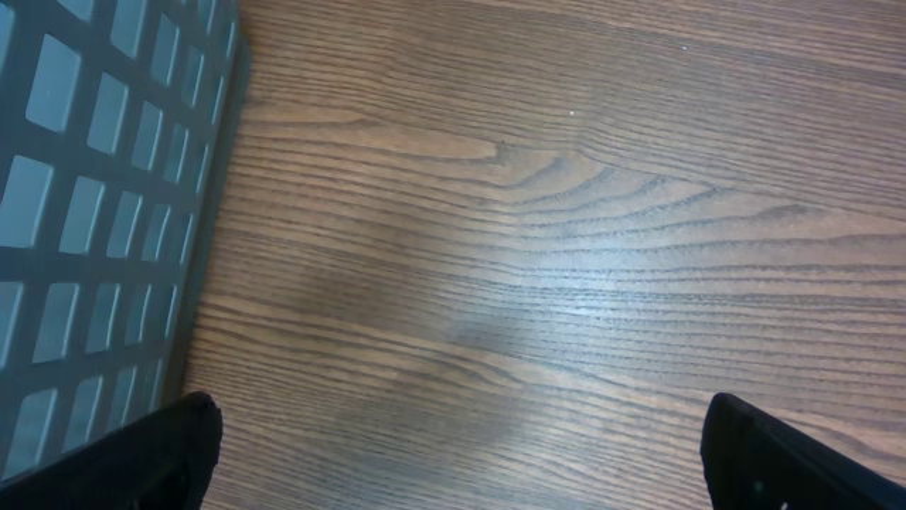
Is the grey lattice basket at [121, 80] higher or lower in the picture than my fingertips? higher
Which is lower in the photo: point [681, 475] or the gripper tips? point [681, 475]
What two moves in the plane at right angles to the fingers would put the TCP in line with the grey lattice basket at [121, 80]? left 11.9 centimeters; up 5.7 centimeters
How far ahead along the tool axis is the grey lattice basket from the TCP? 10.2 centimeters
